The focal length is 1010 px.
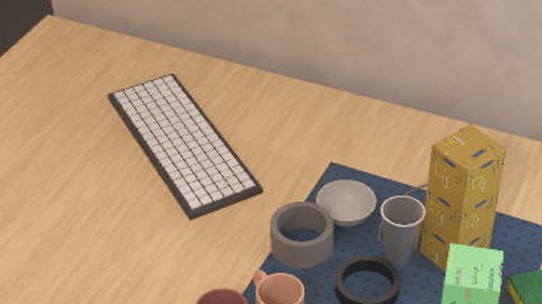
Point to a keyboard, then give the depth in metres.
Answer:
[184, 146], 1.698 metres

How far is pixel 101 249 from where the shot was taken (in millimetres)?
1543

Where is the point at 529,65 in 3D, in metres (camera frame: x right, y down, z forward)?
(0.429, -0.143, 1.666)

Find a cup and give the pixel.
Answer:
(397, 236)

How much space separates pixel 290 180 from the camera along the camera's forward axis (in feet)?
5.42

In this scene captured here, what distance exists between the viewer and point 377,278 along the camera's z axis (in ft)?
4.87

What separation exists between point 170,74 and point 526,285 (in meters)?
0.77

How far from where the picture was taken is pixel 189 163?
5.457 feet

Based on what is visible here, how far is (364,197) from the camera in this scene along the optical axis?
5.214ft

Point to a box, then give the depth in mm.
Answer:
(461, 193), 1372 mm

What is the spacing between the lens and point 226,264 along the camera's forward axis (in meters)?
1.51

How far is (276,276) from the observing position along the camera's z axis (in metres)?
1.40

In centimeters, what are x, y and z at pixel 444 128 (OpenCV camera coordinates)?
(30.2, -4.1, 174.3)

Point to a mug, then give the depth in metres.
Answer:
(279, 295), 1.423 metres

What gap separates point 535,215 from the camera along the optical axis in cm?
157.4
